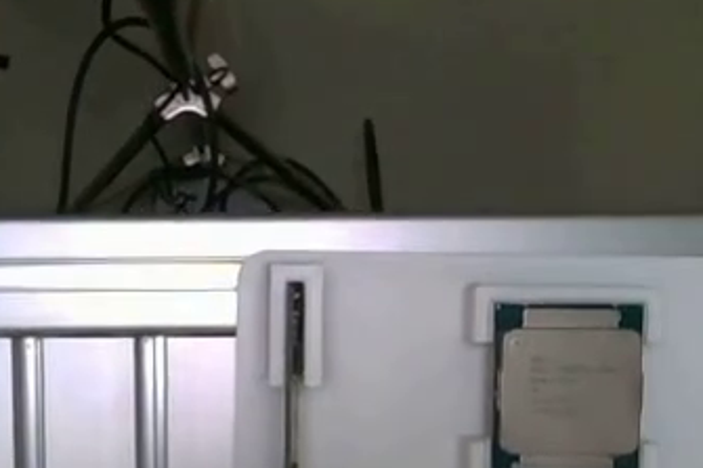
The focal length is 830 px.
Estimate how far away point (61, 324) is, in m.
0.263
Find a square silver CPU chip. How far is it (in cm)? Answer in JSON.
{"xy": [565, 357], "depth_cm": 24.3}
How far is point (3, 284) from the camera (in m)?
0.264
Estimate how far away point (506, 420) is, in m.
0.245
